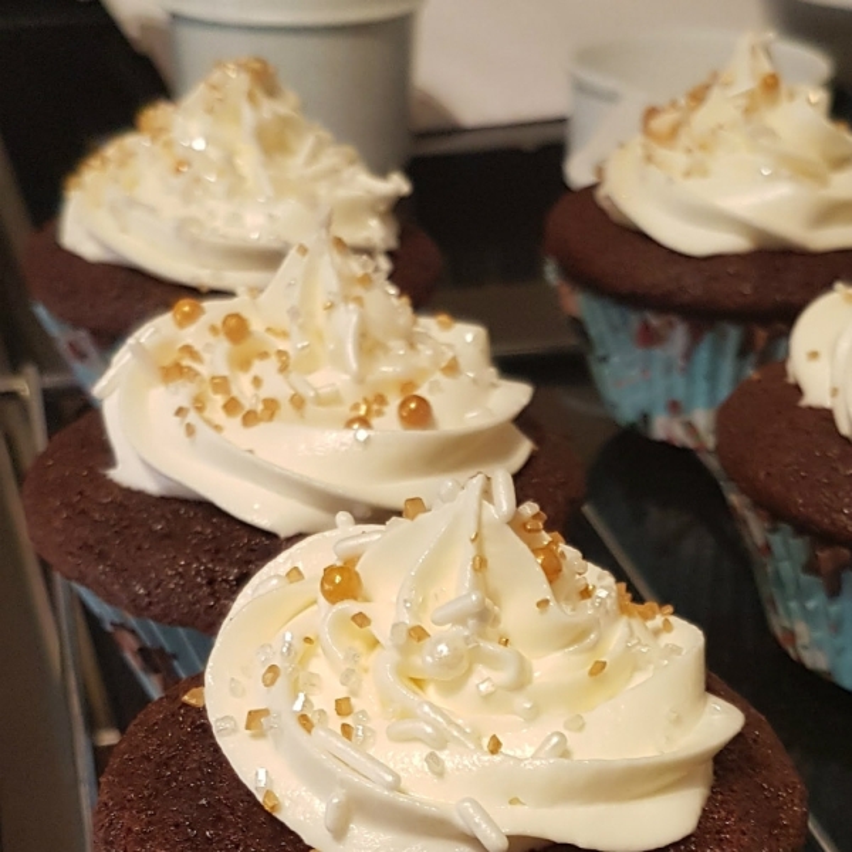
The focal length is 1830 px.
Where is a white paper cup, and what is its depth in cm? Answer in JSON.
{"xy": [655, 84], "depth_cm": 42.1}
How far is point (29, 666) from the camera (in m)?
0.275
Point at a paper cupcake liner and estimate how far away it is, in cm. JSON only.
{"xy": [669, 367], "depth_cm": 33.3}
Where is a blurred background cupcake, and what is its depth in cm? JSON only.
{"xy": [271, 443], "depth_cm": 25.5}
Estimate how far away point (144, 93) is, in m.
0.434
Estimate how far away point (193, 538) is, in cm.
25.6
